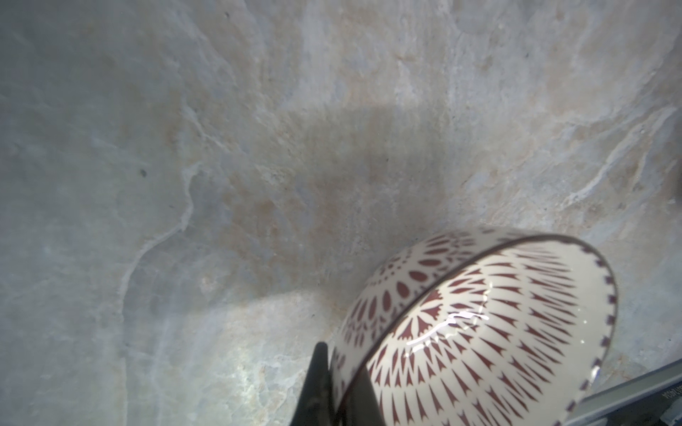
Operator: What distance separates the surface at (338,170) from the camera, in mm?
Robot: 108mm
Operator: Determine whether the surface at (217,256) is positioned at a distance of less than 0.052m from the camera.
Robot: No
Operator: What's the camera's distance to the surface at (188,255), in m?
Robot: 0.103m
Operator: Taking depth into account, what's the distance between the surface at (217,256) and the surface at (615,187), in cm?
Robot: 24.6cm
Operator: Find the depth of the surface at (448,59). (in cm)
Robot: 10.7cm
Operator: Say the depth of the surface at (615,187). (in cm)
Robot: 15.7cm
